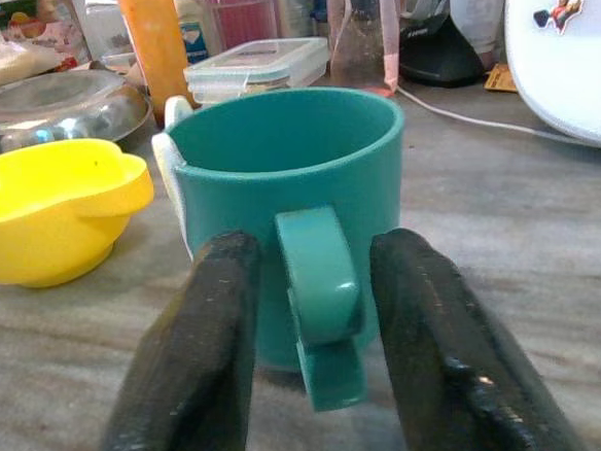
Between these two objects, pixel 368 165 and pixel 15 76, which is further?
pixel 15 76

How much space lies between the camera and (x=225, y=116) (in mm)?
181

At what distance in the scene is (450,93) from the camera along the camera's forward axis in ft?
1.43

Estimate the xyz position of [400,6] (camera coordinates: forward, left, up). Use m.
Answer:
(0.421, -0.101, 0.221)

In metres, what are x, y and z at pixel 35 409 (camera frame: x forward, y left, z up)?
(0.169, 0.108, -0.075)

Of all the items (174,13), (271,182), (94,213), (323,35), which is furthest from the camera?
(323,35)

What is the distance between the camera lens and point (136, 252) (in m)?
0.26

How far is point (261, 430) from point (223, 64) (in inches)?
13.71

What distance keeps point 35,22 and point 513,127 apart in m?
0.72

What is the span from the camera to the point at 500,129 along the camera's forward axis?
13.55 inches

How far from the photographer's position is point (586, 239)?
214 millimetres

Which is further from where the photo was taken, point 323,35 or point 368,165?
point 323,35

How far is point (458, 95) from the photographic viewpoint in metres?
0.43

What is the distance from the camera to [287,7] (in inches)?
21.82

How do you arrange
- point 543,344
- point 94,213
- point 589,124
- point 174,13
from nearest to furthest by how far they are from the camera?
point 543,344, point 94,213, point 589,124, point 174,13

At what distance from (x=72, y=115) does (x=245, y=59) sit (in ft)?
0.55

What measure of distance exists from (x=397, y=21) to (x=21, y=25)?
1.991 feet

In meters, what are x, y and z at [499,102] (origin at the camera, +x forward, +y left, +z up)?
(0.394, -0.188, 0.116)

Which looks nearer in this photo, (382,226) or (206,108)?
(382,226)

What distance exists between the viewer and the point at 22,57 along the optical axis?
63.5 cm

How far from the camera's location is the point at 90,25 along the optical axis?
702 millimetres

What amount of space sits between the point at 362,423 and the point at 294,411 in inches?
0.99

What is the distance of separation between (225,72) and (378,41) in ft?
0.54
